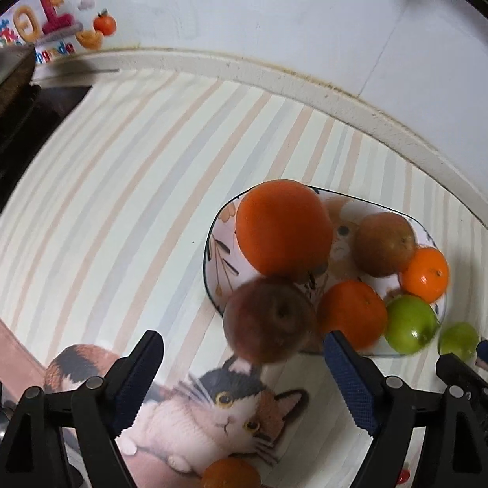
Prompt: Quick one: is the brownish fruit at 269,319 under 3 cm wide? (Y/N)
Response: N

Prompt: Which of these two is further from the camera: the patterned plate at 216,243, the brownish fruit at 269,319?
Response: patterned plate

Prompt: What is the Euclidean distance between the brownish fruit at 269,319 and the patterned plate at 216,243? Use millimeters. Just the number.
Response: 91

